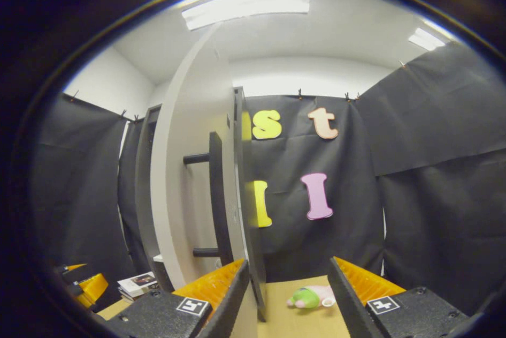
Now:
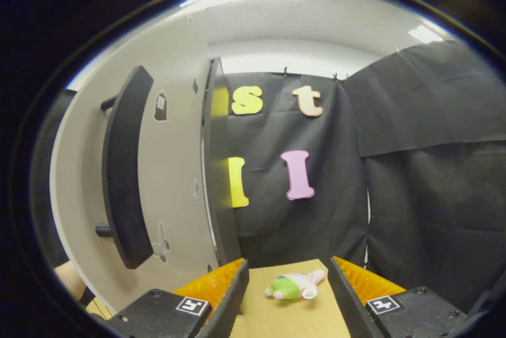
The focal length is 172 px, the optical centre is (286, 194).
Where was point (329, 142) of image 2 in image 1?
[346, 163]
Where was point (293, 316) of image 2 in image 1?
[313, 323]
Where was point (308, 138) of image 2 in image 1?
[325, 160]
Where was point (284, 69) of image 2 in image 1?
[299, 92]
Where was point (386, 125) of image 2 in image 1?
[397, 144]
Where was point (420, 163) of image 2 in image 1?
[431, 178]
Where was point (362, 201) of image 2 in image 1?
[378, 218]
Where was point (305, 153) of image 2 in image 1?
[323, 176]
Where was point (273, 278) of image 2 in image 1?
[295, 289]
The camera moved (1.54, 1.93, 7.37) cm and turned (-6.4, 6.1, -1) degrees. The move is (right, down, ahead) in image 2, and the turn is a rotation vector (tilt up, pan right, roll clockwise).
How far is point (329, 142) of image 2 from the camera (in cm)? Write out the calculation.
In image 1: (346, 163)
Lens distortion: too large to triangulate
Depth ≈ 100.0 cm
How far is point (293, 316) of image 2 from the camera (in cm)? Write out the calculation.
In image 1: (313, 323)
Lens distortion: too large to triangulate
Depth ≈ 44.1 cm
